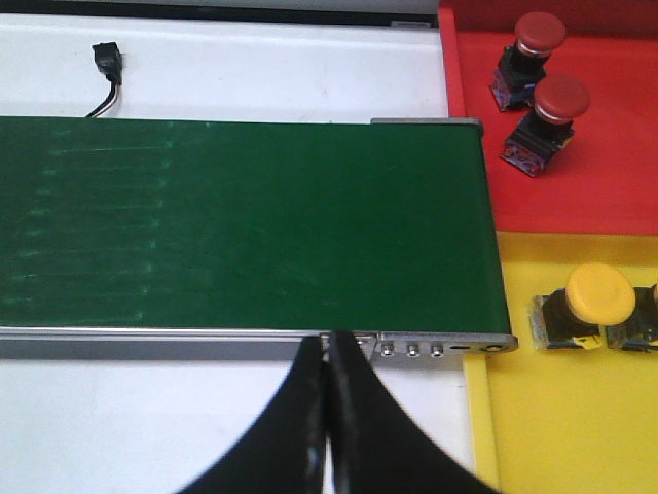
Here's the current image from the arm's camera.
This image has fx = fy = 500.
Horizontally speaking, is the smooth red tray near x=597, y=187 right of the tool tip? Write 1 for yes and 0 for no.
1
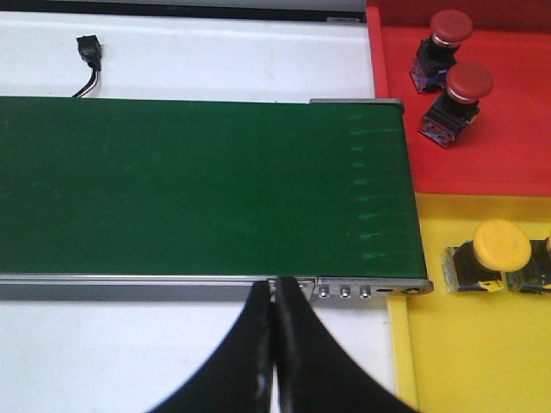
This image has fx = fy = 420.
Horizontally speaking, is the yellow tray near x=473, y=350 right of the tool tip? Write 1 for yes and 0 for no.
1
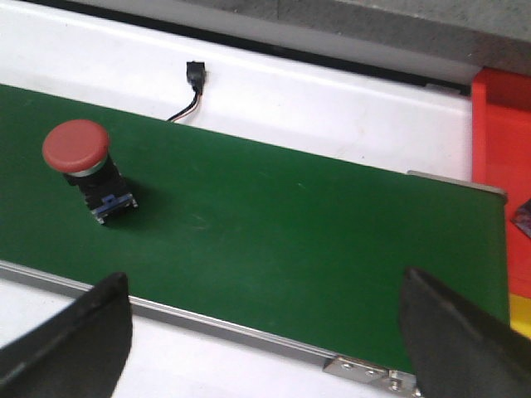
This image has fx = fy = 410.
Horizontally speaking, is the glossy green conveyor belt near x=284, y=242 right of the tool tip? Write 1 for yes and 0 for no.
1
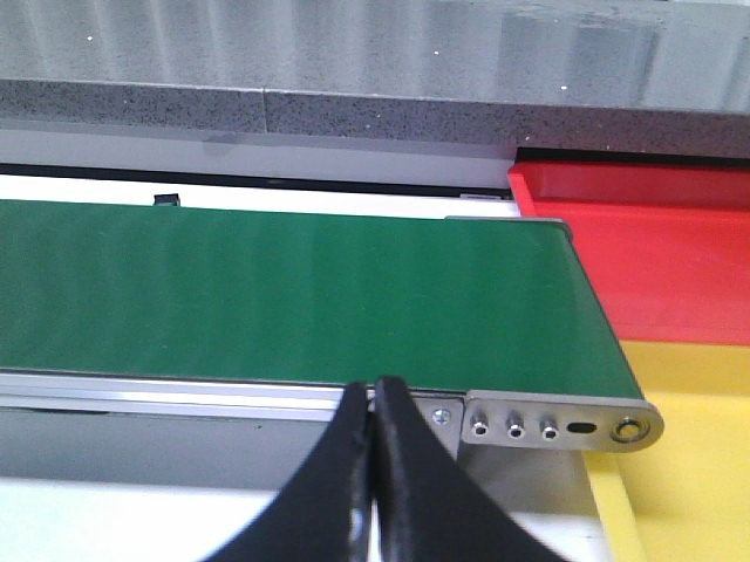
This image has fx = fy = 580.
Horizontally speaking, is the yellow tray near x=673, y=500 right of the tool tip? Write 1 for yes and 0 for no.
1
